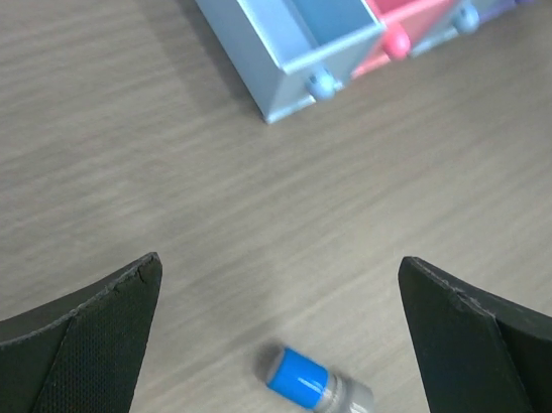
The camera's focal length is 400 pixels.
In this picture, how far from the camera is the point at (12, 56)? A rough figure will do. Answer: Around 264 mm
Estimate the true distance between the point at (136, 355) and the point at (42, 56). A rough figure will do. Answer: Around 232 mm
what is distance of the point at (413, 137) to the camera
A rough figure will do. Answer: Around 321 mm
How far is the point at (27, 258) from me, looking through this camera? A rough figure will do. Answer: Around 241 mm
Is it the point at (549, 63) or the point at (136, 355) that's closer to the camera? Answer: The point at (136, 355)
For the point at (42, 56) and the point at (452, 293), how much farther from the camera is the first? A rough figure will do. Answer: Around 166 mm
